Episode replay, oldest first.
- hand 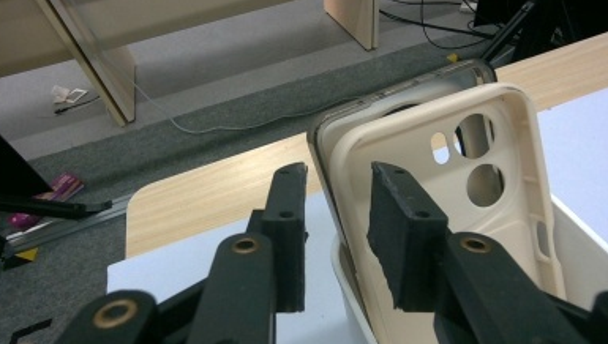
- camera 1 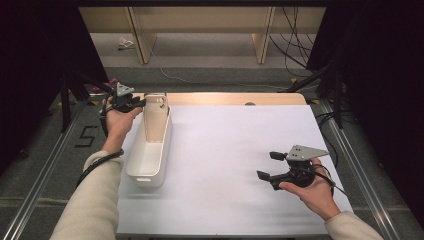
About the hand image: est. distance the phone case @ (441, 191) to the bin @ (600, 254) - 6.1cm
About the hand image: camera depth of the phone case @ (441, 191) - 13.5cm
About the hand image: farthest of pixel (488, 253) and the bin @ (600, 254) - the bin @ (600, 254)
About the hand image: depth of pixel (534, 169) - 13.1cm
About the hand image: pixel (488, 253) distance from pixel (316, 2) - 238.4cm
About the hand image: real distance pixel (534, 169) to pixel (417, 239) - 8.8cm
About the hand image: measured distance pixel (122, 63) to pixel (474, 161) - 193.9cm
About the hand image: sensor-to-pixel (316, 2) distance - 217.8cm
